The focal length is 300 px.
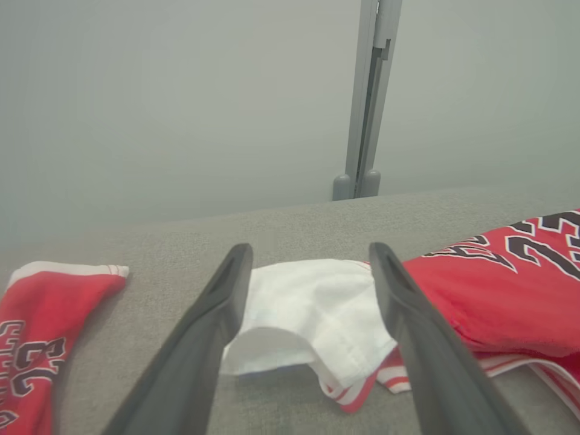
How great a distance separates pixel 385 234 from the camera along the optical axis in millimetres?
293

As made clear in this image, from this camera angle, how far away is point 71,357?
0.20 m

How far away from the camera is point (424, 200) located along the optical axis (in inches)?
13.95

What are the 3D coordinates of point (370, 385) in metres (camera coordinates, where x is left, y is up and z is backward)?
(-0.045, -0.094, -0.157)

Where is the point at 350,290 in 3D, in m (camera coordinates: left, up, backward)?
(-0.030, -0.036, -0.143)

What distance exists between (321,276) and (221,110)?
0.49 meters

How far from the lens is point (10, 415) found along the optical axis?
152mm

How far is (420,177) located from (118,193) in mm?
672

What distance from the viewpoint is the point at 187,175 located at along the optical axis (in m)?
0.62

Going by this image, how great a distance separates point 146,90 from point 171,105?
0.138 ft

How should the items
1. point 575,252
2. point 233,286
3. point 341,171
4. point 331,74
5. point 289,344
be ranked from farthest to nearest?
point 341,171, point 331,74, point 575,252, point 289,344, point 233,286

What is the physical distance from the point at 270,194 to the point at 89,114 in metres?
0.35

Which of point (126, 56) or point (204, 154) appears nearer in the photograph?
point (126, 56)

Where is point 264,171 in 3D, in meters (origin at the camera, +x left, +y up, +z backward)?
(0.051, 0.097, -0.640)

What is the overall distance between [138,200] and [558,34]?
0.92 metres

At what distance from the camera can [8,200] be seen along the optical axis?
1.966ft

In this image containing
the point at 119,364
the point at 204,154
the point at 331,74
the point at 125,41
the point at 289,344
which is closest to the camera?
the point at 289,344

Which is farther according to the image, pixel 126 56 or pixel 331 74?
pixel 331 74

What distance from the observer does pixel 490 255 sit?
207 millimetres

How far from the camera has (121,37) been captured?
0.47 metres

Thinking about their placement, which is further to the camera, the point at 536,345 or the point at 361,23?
the point at 361,23

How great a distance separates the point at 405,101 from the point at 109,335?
0.62 metres

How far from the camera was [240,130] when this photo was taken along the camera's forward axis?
1.910 ft
